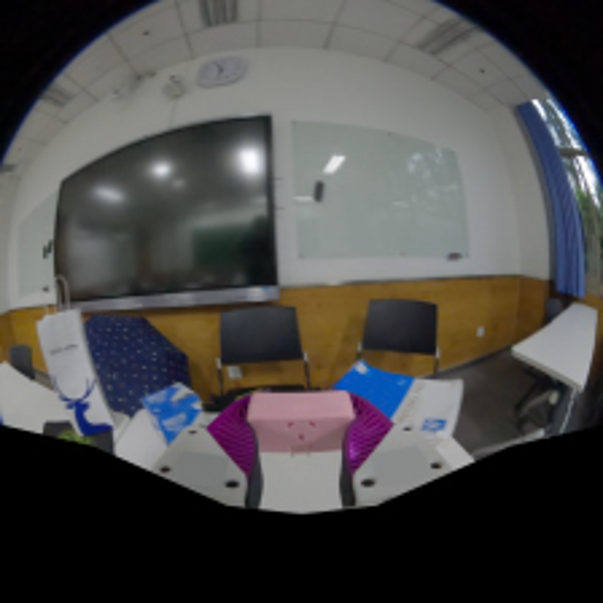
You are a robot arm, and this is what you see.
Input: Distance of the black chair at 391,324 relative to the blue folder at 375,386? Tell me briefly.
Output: Straight line: 80.3 cm.
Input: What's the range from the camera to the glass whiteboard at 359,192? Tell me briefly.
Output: 142.3 cm, roughly.
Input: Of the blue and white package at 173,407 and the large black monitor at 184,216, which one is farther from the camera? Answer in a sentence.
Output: I think the large black monitor.
